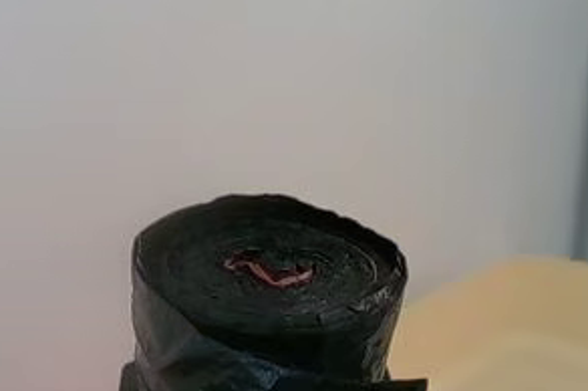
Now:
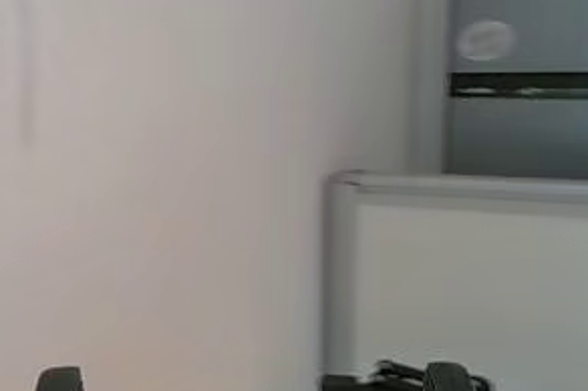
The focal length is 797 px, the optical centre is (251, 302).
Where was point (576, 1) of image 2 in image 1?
out of view
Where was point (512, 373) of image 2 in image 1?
out of view
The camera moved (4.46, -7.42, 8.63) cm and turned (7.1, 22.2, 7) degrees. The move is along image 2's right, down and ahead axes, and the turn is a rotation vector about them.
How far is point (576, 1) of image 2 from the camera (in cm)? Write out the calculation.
Same point in image 1: out of view, so can't triangulate
Estimated depth ≈ 102.4 cm
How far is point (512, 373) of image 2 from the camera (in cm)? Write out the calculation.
Same point in image 1: out of view, so can't triangulate
Estimated depth ≈ 81.0 cm
